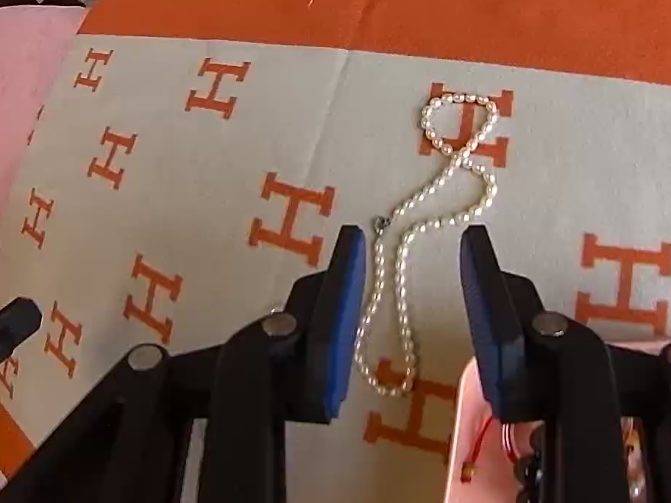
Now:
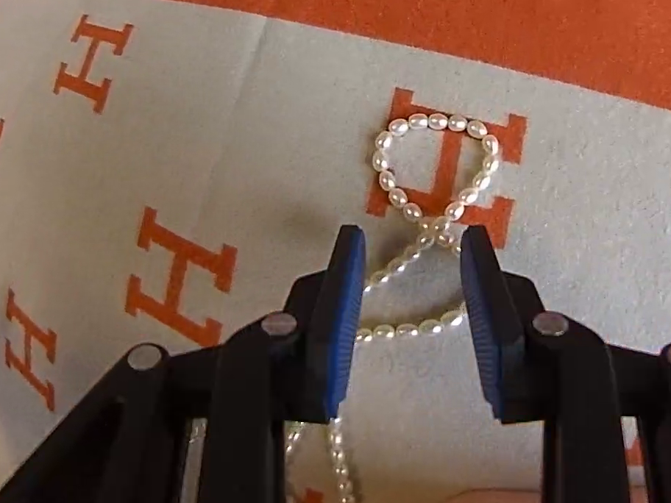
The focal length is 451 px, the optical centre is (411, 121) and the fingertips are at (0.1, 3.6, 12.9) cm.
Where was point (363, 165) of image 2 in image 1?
[415, 128]
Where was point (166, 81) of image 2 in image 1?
[280, 94]
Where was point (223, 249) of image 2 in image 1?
[325, 189]
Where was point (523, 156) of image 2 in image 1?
[512, 112]
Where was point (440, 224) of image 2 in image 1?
[463, 154]
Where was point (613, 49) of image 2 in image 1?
[567, 45]
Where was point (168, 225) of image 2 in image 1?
[285, 180]
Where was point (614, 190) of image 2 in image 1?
[573, 127]
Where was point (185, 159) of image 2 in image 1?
[297, 140]
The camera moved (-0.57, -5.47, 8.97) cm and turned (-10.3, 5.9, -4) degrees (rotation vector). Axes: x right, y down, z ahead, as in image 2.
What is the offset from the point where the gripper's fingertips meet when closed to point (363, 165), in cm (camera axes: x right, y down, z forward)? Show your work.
Same point in image 1: (415, 128)
Lens distortion: small
Corrected for the turn = (415, 128) rotated by (10.3, -5.9, 4) degrees = (370, 45)
Parallax in y = 45 - 165 = -120 px
Pixels from centre = 45 - 121 = -76 px
Depth = (focal length · move down - pixels from centre · move ahead) / parallax = (451 · (-5.47) - (-76) · 8.97) / (-120) = (-2466.97 - (-681.72)) / (-120) = -1785.25 / (-120) = 14.9 cm
Right of the camera = (x - centre x) · depth / focal length = (363 - 411) · 14.9 / 451 = -1.6 cm
Down from the camera = (y - centre y) · depth / focal length = (165 - 121) · 14.9 / 451 = 1.5 cm
Offset = (right, down, depth) - fingertips = (-1.6, 1.5, 14.9) - (0.1, 3.6, 12.9) = (-1.7, -2.1, 2.0) cm
Would the fingertips close on that exact spot? no
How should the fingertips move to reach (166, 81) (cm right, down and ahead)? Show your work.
Same point in image 1: (280, 94)
Lens distortion: significant, but it mostly cancels in the depth
Corrected for the turn = (280, 94) rotated by (10.3, -5.9, 4) degrees = (228, -3)
Parallax in y = -3 - 81 = -84 px
Pixels from centre = -3 - 121 = -124 px
Depth = (focal length · move down - pixels from centre · move ahead) / parallax = (451 · (-5.47) - (-124) · 8.97) / (-84) = (-2466.97 - (-1112.28)) / (-84) = -1354.69 / (-84) = 16.1 cm
Right of the camera ≈ -9.8 cm
Down from the camera ≈ -1.6 cm
Offset = (right, down, depth) - fingertips = (-9.8, -1.6, 16.1) - (0.1, 3.6, 12.9) = (-9.9, -5.2, 3.2) cm
Would the fingertips close on that exact spot? no
